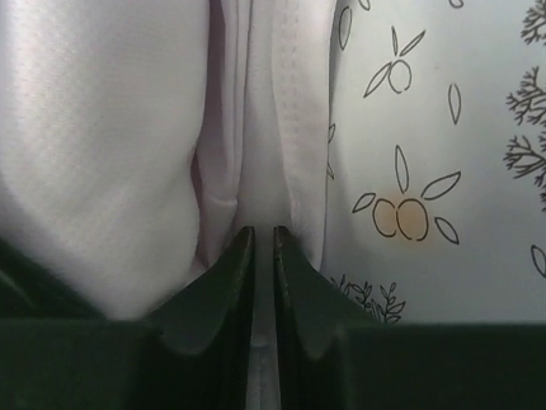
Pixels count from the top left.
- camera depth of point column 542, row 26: 0.08 meters.
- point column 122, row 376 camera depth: 0.04 meters.
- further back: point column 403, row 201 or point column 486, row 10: Point column 403, row 201.
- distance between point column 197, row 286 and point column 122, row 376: 0.06 meters.
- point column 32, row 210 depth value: 0.08 meters.
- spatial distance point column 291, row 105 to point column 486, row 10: 0.05 meters.
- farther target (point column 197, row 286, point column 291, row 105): Point column 291, row 105.
